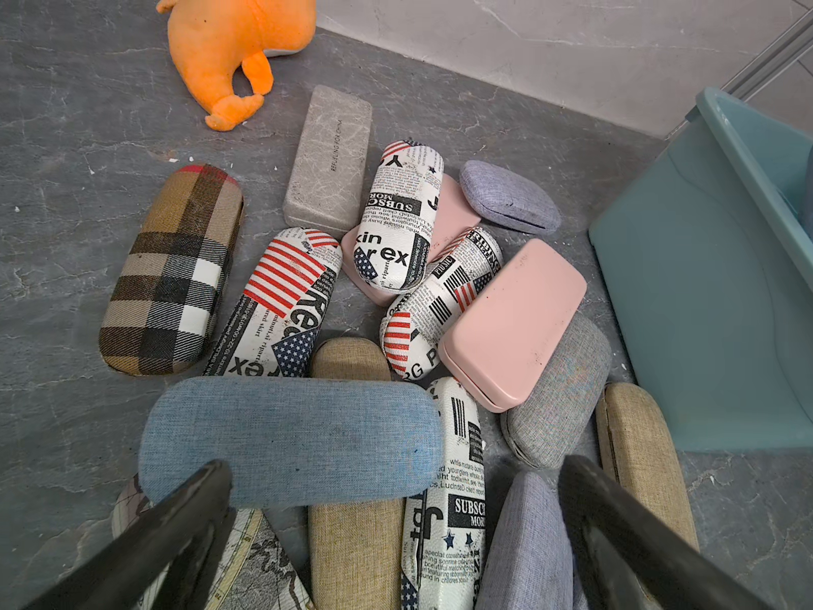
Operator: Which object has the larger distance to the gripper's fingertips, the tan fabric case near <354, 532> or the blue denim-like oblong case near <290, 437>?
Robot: The tan fabric case.
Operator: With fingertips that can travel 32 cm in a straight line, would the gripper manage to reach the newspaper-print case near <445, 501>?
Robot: Yes.
